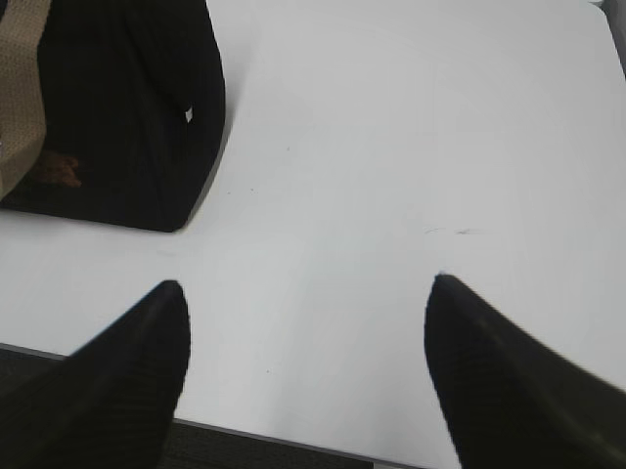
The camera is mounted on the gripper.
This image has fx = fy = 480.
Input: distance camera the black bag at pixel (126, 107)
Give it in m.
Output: About 0.297 meters
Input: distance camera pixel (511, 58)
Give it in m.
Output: About 0.534 meters
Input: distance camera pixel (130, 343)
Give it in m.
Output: About 0.087 meters
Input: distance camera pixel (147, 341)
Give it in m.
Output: About 0.092 meters
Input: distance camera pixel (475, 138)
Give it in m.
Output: About 0.463 meters
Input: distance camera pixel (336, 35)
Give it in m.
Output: About 0.540 meters
